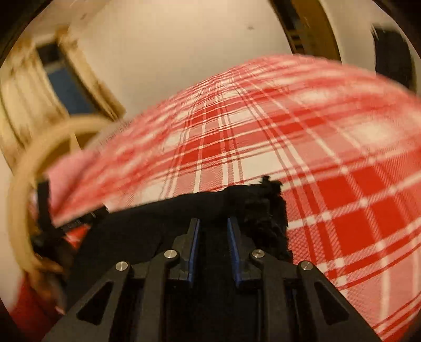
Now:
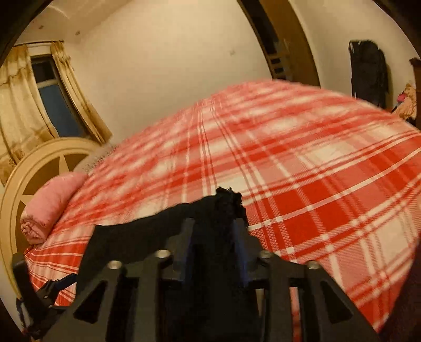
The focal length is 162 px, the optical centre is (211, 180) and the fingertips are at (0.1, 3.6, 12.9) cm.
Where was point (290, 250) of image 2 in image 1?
[339, 263]
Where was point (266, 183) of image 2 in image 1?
[306, 162]
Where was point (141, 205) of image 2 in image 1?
[147, 183]
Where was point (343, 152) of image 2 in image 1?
[391, 133]
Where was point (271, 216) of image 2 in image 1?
[315, 210]
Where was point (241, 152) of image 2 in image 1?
[269, 122]
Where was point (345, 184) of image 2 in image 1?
[399, 175]
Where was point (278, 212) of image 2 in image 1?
[325, 205]
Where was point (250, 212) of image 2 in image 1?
[288, 203]
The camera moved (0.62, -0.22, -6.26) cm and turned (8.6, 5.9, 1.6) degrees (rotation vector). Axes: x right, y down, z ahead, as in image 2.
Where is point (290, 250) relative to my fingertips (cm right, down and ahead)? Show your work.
Match in image 1: (339, 263)
Lens distortion: too large to triangulate
Estimated depth ≈ 13.9 cm
Right of the camera ≈ 7.9 cm
Down from the camera ≈ 7.1 cm
Offset = (right, down, depth) - fingertips = (7.9, 7.1, 13.9) - (0.1, 3.6, 12.9) = (7.8, 3.5, 1.0) cm
Would the fingertips close on that exact spot? no
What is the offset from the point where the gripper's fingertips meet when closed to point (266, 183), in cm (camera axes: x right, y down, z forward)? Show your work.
Match in image 1: (306, 162)
Lens distortion: too large to triangulate
Estimated depth ≈ 22.9 cm
Right of the camera ≈ 8.1 cm
Down from the camera ≈ 0.3 cm
Offset = (right, down, depth) - fingertips = (8.1, 0.3, 22.9) - (0.1, 3.6, 12.9) = (8.0, -3.3, 10.0) cm
Would the fingertips close on that exact spot? no
